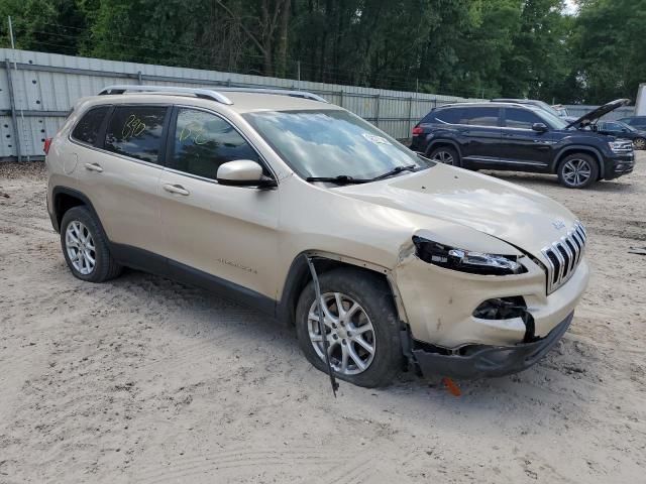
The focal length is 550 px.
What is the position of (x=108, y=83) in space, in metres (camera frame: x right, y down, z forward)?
(-5.03, -3.73, 12.90)

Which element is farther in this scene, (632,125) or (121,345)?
(632,125)

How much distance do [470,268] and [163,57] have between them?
2459 centimetres

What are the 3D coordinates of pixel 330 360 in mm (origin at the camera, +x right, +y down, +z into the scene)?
(47, 739, 3424)

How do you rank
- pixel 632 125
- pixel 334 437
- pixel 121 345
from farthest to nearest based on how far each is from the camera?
pixel 632 125 > pixel 121 345 > pixel 334 437

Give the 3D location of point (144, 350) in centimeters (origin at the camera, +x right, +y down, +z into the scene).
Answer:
(-126, 77, 388)

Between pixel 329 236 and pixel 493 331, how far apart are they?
3.47ft

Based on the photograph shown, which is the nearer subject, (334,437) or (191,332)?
(334,437)

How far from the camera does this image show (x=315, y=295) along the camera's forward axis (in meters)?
3.42

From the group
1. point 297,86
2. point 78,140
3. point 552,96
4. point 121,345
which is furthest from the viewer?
point 552,96

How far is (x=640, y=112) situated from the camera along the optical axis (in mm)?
30281

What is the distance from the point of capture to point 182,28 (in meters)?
23.7

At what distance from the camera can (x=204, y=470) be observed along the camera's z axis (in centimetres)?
269

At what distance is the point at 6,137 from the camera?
37.5ft

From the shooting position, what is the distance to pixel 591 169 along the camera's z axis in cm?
1157

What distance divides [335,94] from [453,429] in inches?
691

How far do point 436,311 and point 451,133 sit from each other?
10.5 meters

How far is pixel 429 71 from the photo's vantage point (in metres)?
34.7

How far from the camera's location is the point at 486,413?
3174mm

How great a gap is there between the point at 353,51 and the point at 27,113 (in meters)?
21.7

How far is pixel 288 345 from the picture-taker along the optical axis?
3.99m

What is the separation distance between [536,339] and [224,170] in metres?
2.07

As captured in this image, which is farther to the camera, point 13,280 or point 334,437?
point 13,280
